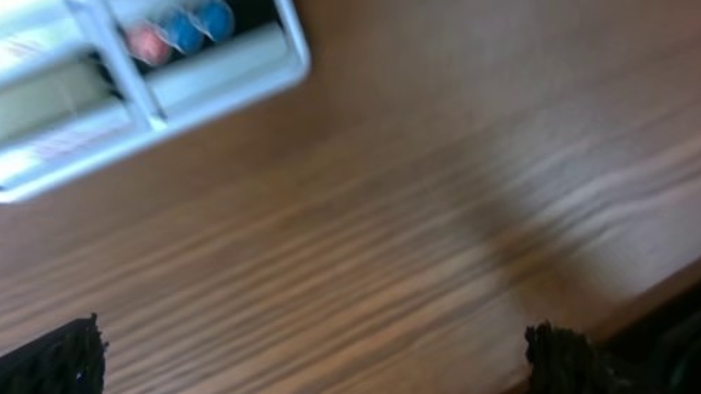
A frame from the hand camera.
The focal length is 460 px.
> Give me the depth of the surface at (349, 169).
approximately 24.8 centimeters
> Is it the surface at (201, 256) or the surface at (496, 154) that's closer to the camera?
the surface at (201, 256)
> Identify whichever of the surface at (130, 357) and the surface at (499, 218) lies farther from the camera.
the surface at (499, 218)
